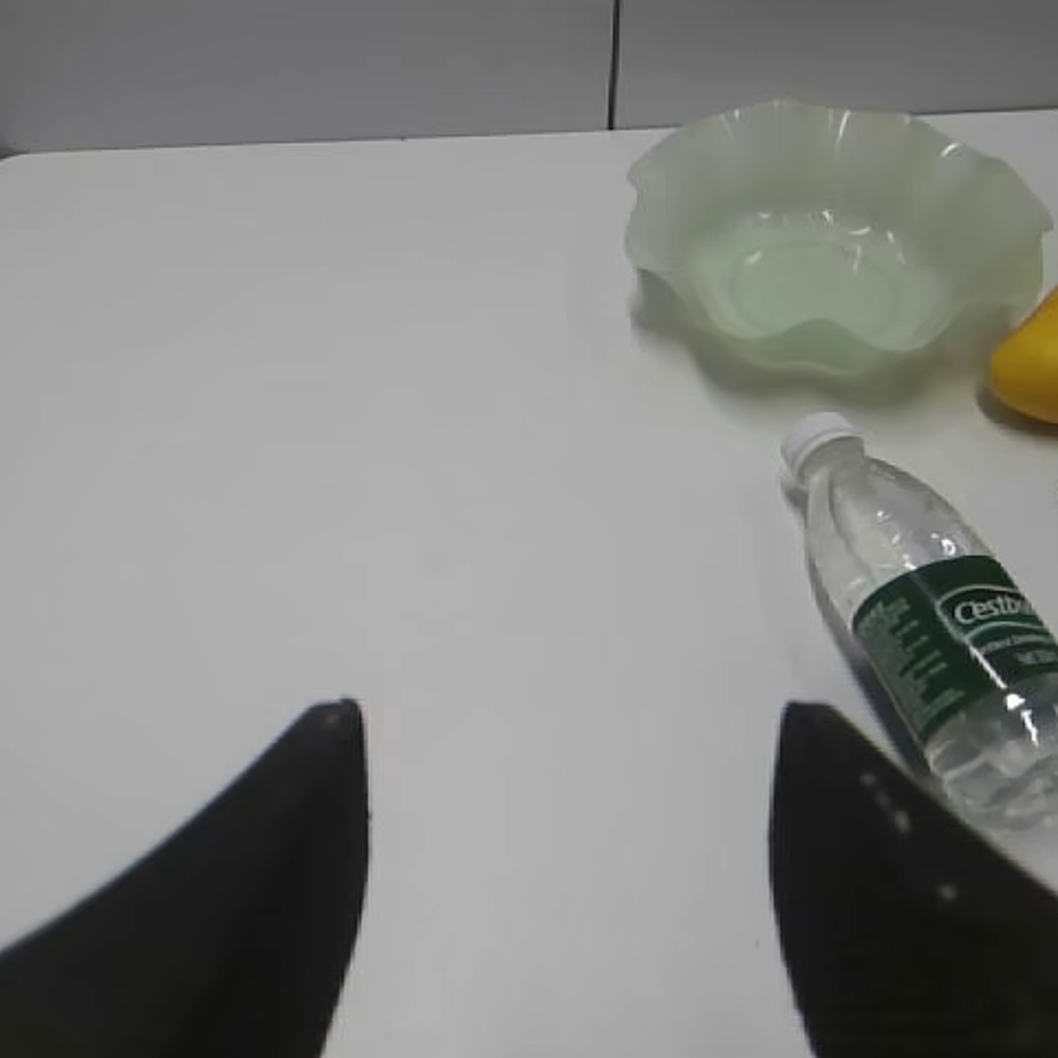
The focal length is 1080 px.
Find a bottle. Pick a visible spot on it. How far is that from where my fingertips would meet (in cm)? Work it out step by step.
Where the fingertips would meet: at (566, 809), depth ≈ 12.0 cm
Bottle: at (944, 624), depth ≈ 37.2 cm
Forward = object depth - fingertip depth = 37.2 - 12.0 = 25.2 cm
Right of the fingertips ≈ 13.5 cm
Down from the fingertips ≈ 1.1 cm
Straight-line distance = √(forward² + right² + down²) = √(25.2² + 13.5² + 1.1²) = 28.6 cm
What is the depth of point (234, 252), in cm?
60.9
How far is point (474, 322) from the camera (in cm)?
56.7
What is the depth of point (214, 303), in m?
0.577
